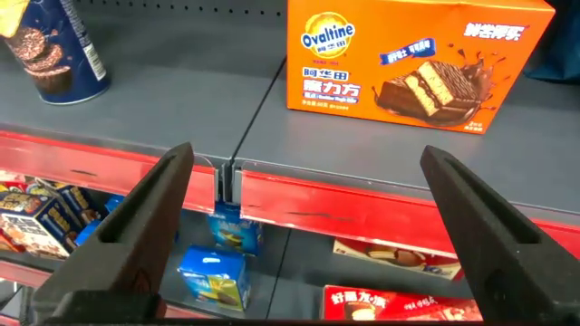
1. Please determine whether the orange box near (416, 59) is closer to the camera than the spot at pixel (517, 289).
no
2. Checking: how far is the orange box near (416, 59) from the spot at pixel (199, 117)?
19.3 centimeters
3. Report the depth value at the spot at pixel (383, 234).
22.7 centimeters
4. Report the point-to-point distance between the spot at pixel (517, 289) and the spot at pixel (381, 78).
19.7 centimeters
